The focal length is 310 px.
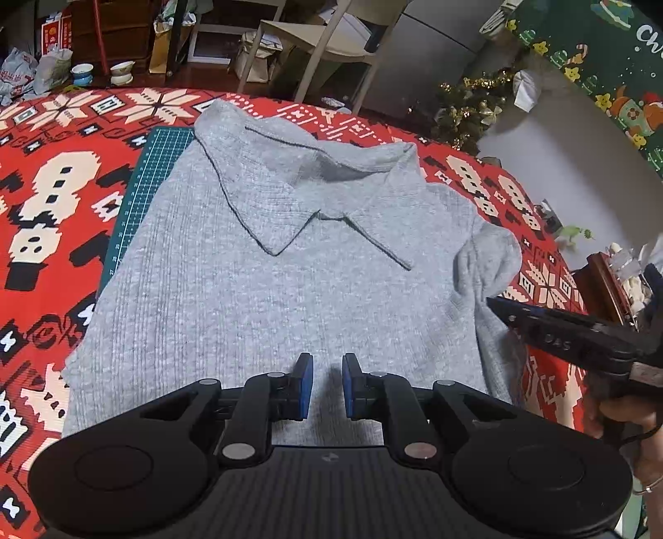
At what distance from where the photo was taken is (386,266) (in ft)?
0.800

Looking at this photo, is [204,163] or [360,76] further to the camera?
[360,76]

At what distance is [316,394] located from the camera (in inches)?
6.76

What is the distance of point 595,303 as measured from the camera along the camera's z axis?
23.72 inches

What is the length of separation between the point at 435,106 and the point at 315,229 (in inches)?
61.16

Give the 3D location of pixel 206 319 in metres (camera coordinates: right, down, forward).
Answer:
(-0.068, 0.016, 0.158)

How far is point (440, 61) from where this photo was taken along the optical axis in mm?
1206

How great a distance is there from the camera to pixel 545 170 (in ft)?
3.389

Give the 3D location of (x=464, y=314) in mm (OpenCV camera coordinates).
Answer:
(112, 21, 242)

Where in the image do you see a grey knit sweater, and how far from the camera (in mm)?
[290, 269], 209 mm

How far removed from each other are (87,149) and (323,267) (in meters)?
0.247

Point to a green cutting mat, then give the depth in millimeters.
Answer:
[153, 178], 207 millimeters

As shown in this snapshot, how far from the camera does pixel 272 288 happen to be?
0.642ft

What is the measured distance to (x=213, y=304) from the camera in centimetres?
16.5

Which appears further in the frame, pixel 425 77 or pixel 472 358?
pixel 425 77

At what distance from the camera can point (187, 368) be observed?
0.462 ft

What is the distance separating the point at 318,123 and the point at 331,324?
0.262 m

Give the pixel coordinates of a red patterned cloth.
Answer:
(50, 207)

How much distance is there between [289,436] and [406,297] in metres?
0.137

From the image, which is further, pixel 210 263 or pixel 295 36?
pixel 295 36
